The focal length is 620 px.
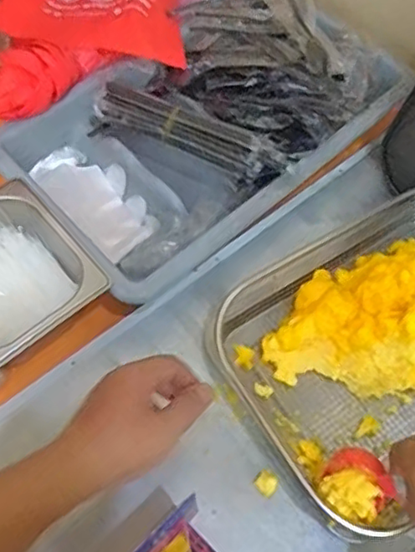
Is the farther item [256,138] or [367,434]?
[256,138]

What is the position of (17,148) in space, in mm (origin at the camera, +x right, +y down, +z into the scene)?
(-225, -151, 714)

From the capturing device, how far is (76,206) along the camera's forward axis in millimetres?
756

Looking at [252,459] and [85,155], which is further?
[85,155]

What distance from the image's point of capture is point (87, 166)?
77.5cm

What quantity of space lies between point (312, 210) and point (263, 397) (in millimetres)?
265

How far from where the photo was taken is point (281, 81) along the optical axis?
74.8 centimetres

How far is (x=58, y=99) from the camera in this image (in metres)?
0.71

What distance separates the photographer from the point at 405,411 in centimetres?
66.2

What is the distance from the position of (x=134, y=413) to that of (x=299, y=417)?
9.82 inches

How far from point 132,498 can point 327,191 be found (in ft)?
1.44

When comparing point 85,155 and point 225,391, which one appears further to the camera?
point 85,155

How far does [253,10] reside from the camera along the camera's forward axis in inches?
30.74

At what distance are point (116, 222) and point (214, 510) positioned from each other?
1.109 ft

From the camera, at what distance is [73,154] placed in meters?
0.77

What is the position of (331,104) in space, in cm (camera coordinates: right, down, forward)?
(15.3, -21.1, 74.8)

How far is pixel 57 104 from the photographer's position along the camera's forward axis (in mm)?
715

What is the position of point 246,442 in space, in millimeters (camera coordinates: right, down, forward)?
(39, 167, 635)

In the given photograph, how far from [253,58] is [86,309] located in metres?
0.37

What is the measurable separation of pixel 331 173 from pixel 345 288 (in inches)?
7.66

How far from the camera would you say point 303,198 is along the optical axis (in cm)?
78.5
